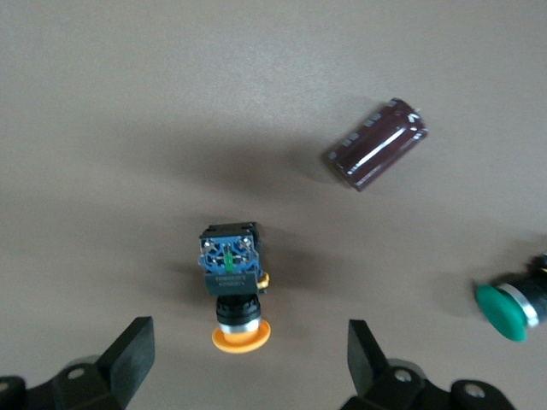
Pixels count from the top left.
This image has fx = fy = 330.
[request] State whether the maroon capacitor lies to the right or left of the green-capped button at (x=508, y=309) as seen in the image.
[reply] left
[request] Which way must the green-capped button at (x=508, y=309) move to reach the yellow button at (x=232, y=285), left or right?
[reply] left
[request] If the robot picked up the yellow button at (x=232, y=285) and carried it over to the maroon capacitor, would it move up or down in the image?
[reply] up
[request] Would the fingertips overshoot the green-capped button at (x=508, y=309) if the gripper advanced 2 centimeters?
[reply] no
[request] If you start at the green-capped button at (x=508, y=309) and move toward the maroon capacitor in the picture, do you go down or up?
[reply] up
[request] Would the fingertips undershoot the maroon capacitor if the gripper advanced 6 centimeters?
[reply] no
